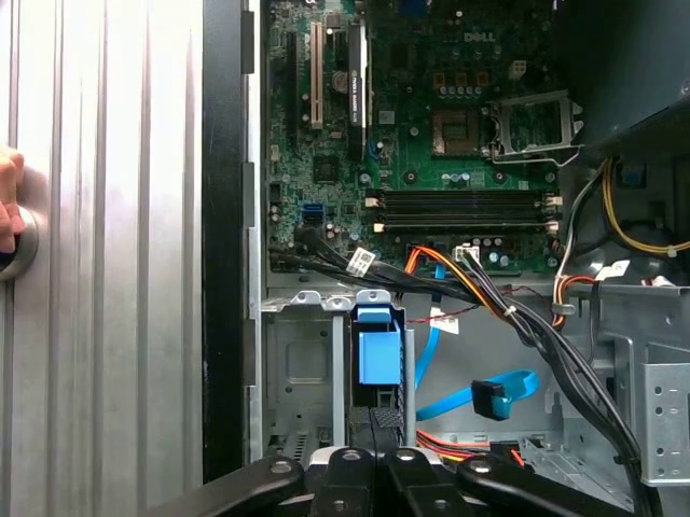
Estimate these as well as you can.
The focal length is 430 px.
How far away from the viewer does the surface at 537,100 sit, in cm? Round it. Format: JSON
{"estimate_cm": 34}

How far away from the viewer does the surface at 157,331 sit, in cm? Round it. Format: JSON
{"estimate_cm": 37}

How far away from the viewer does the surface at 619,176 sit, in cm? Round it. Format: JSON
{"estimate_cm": 37}

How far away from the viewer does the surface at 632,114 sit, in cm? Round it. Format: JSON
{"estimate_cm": 28}

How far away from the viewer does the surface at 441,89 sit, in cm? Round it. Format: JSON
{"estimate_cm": 36}

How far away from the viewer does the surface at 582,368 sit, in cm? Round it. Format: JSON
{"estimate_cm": 27}

